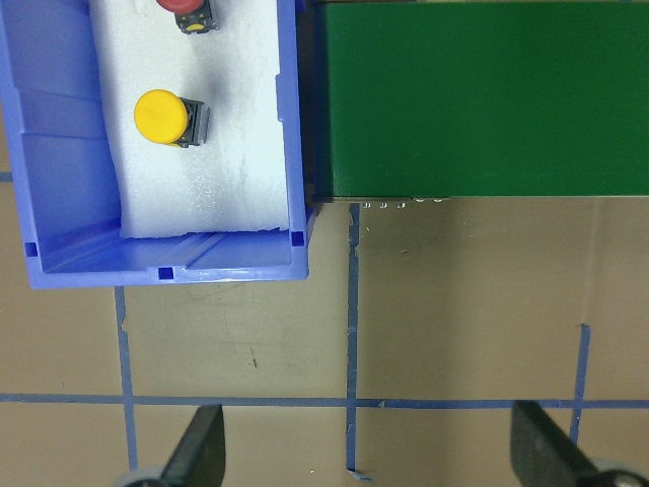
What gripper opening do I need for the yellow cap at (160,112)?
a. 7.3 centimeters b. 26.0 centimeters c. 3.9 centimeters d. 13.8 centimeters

c

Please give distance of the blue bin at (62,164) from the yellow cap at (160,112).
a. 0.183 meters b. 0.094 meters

b

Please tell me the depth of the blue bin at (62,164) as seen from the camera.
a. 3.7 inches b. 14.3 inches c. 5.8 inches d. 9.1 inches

b

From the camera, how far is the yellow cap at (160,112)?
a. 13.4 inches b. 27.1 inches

a

